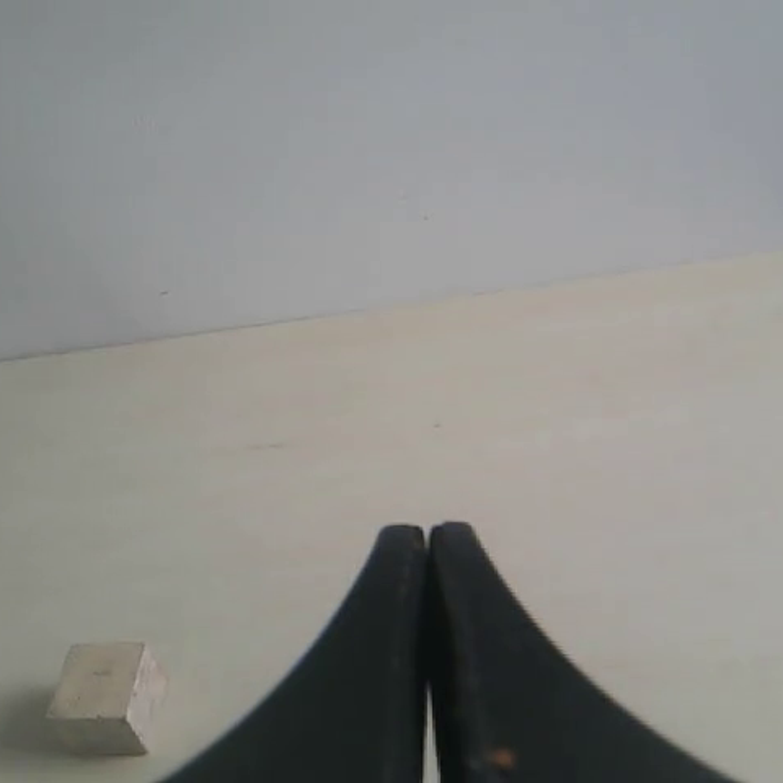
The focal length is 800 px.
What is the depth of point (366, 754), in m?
0.064
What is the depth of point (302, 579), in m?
0.471
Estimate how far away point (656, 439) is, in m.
0.532
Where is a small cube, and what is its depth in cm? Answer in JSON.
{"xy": [106, 697], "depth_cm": 38.5}
